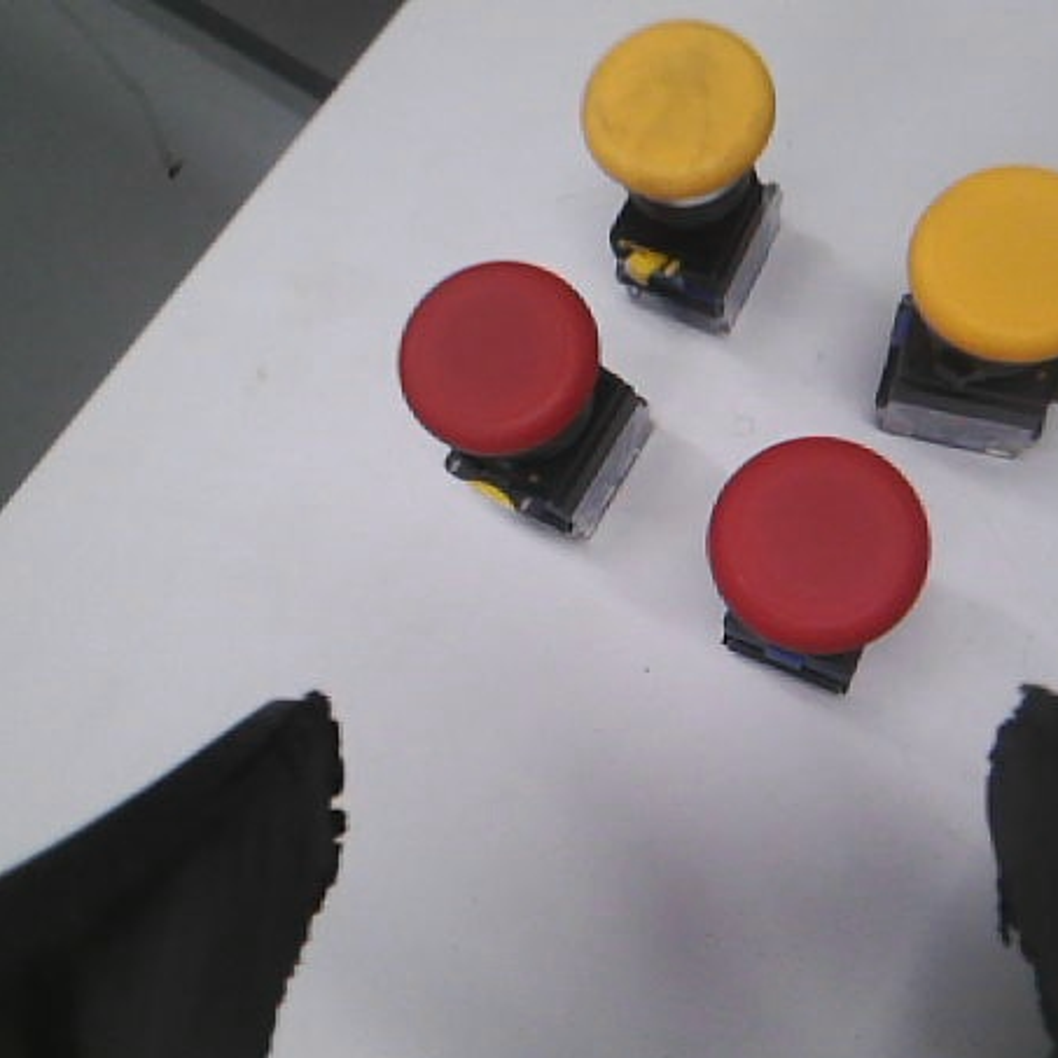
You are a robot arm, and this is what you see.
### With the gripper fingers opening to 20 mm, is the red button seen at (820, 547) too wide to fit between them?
Yes

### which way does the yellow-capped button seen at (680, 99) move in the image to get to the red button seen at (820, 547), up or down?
Down

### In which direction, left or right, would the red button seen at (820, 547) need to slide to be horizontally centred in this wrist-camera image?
Left

